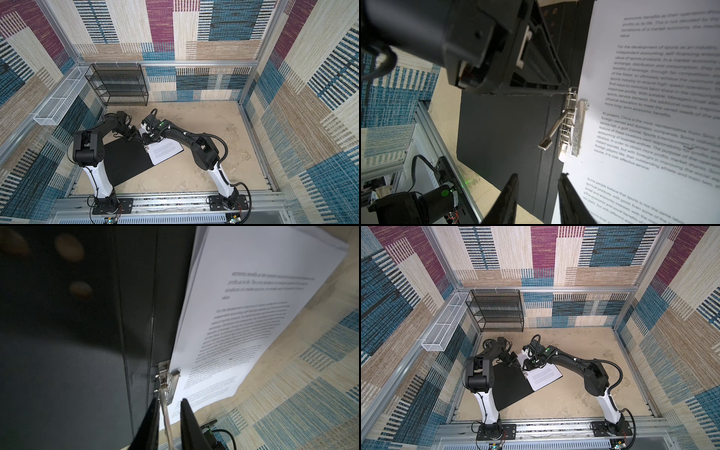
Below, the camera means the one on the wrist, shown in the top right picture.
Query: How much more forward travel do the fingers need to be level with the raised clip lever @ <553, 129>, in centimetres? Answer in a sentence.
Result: The fingertips would draw even with the raised clip lever @ <553, 129> after a forward move of 5.7cm.
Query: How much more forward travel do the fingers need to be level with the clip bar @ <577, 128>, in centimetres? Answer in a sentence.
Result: The fingertips would draw even with the clip bar @ <577, 128> after a forward move of 8.0cm.
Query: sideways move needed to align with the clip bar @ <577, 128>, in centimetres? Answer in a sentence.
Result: Relative to the jaws, the side-to-side position of the clip bar @ <577, 128> is 5.4cm right.
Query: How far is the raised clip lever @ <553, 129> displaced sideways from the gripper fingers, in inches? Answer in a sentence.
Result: Taken left-right from the claw, the raised clip lever @ <553, 129> is located 0.7in right.
